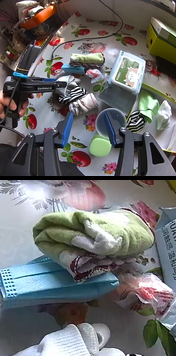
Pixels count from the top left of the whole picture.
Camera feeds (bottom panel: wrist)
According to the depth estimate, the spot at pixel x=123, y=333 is 6.9 in from the camera.
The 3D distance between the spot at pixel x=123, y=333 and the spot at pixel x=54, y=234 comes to 4.2 in.
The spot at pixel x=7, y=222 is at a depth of 6.8 in.
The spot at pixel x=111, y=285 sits 6.1 in from the camera.
